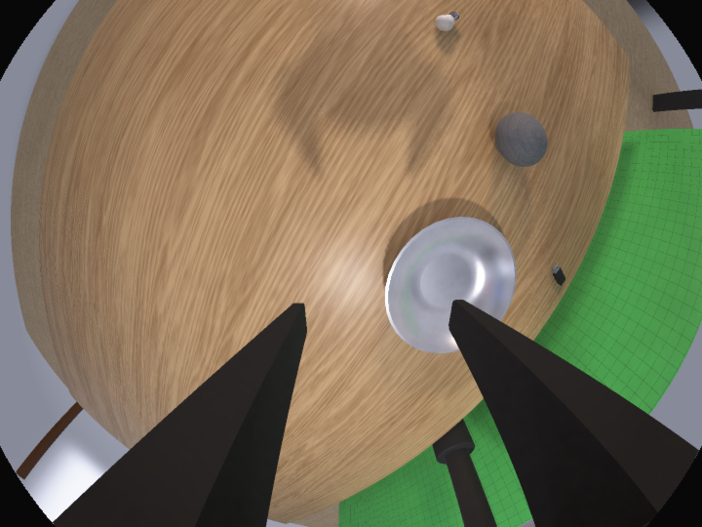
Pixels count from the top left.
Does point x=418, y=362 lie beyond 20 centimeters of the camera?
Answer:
yes
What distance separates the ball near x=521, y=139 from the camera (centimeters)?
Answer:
around 19.2 centimeters
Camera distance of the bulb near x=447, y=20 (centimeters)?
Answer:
around 18.1 centimeters
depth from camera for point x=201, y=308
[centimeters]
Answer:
around 30.6 centimeters
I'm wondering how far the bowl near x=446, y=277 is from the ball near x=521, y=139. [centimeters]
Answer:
around 18.7 centimeters
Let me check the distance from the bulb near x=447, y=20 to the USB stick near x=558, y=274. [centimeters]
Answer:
around 39.0 centimeters
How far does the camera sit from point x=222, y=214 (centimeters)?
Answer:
around 27.1 centimeters
